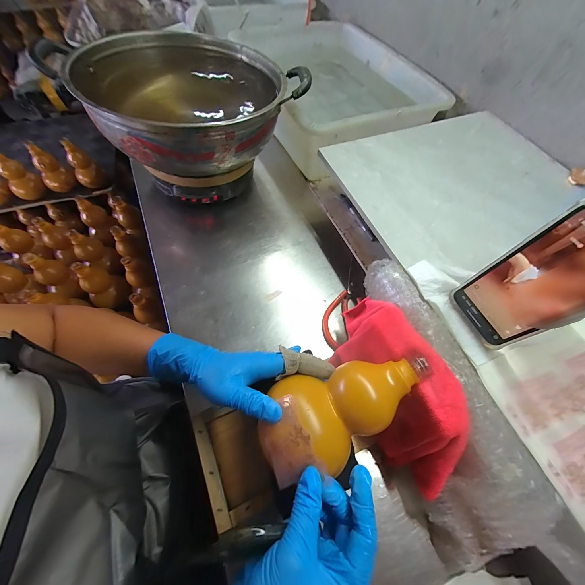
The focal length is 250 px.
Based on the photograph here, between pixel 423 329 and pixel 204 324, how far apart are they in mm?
310

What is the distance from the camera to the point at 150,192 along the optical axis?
564 millimetres

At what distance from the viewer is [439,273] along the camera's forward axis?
1.046 ft

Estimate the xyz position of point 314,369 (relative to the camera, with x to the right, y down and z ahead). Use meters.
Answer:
(0.024, 0.083, 0.273)

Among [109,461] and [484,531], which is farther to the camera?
[484,531]

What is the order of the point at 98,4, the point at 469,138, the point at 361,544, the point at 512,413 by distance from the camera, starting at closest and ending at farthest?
the point at 361,544 → the point at 512,413 → the point at 469,138 → the point at 98,4

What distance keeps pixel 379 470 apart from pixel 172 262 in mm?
475

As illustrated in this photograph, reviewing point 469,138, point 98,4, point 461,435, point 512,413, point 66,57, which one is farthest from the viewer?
point 98,4

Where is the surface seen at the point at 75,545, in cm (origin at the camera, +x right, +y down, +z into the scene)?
(-14.6, 17.0, 17.0)

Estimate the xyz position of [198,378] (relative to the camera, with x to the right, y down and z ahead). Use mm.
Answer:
(-97, 89, 260)

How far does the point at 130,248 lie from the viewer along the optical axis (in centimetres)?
72.5

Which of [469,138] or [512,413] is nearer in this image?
[512,413]

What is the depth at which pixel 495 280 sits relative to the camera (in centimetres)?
26.8

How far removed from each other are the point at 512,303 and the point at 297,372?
234 millimetres

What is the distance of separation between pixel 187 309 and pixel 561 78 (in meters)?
0.75

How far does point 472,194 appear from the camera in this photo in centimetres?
42.2

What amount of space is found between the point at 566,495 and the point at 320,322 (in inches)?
12.22

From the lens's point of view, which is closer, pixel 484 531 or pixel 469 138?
pixel 484 531

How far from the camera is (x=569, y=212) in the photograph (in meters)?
0.21

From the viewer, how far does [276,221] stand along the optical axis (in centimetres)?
53.9

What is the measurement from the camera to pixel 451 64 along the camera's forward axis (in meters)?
0.61

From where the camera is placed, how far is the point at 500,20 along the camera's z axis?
0.49 meters

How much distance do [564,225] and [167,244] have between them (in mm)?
551
